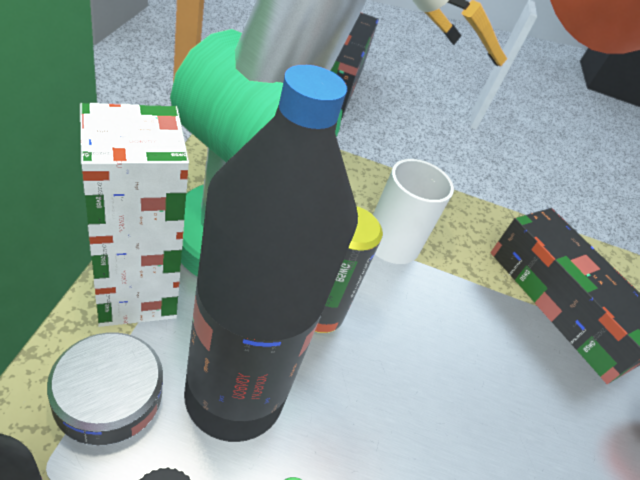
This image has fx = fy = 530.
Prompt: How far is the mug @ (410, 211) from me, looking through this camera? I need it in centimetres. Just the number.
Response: 56.8

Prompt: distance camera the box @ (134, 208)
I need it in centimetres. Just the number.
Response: 38.8

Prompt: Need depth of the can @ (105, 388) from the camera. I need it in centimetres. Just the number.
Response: 40.8

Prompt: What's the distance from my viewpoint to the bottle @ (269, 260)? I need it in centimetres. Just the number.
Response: 27.6

